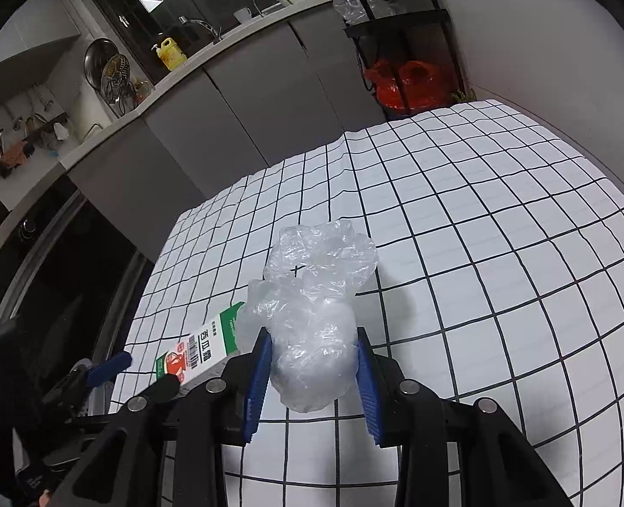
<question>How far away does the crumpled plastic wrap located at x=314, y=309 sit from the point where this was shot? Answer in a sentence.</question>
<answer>The crumpled plastic wrap located at x=314, y=309 lies at roughly 121 millimetres from the camera.</answer>
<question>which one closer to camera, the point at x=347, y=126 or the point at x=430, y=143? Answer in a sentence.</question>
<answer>From the camera's viewpoint, the closer of the point at x=347, y=126 and the point at x=430, y=143 is the point at x=430, y=143.</answer>
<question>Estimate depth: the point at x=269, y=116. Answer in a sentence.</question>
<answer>Looking through the camera, the point at x=269, y=116 is about 935 millimetres away.</answer>
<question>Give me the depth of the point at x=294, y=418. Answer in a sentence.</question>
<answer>The distance between the camera and the point at x=294, y=418 comes out to 159 millimetres.</answer>
